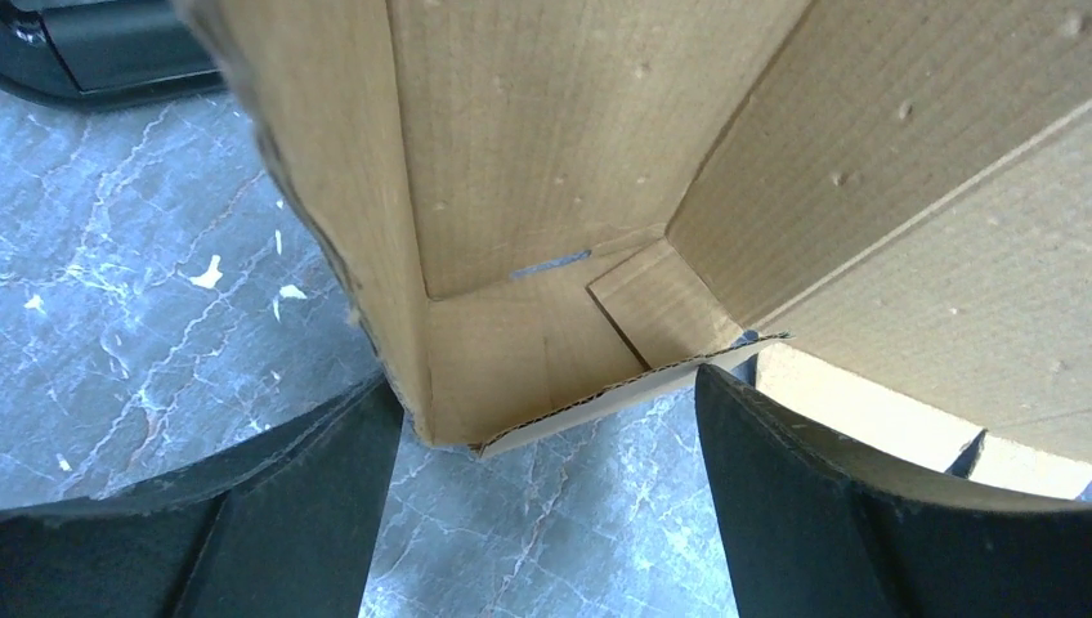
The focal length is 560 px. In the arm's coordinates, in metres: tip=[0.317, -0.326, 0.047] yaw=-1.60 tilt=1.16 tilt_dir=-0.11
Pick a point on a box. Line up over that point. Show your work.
Box: pixel (604, 180)
Spot straight below the gripper: (534, 391)
Offset right in the picture ≈ 0.013 m
Offset up in the picture ≈ 0.050 m
Picture right, in the arm's axes = (cos(yaw), sin(yaw)) = (cos(-1.60), sin(-1.60)) = (-0.029, -1.000)
Picture up, in the arm's axes = (-sin(yaw), cos(yaw)) = (1.000, -0.029)
Move = offset right · picture right + offset up · picture up = 0.013 · (-0.029, -1.000) + 0.050 · (1.000, -0.029) = (0.050, -0.014) m
Target = tip + move = (0.317, -0.326) + (0.050, -0.014) = (0.367, -0.340) m
Distance to move = √(0.050² + (-0.014)²) = 0.052 m
Lined up to begin with (within 0.02 m)? 0.052 ≥ 0.02, so no
